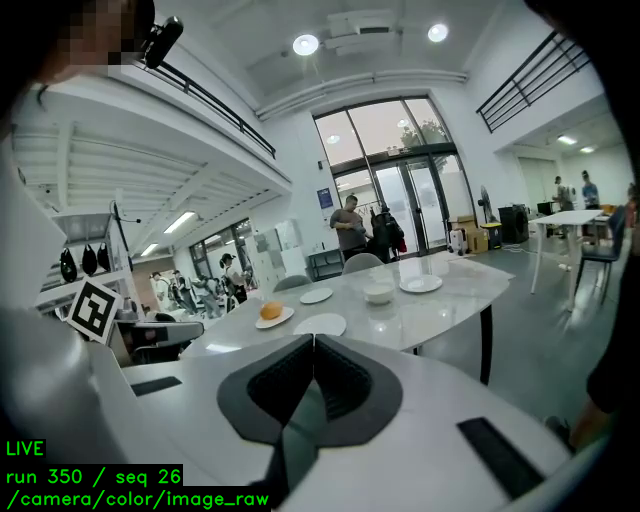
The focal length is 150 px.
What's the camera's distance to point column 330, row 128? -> 10.8 ft.
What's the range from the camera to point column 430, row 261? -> 2.3 ft.
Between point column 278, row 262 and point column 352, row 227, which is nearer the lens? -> Point column 352, row 227.
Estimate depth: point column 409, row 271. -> 2.2 ft.
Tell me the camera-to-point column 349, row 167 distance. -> 11.0 ft.
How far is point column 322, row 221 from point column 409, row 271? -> 9.8 ft.
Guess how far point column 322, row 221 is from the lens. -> 11.4 ft.
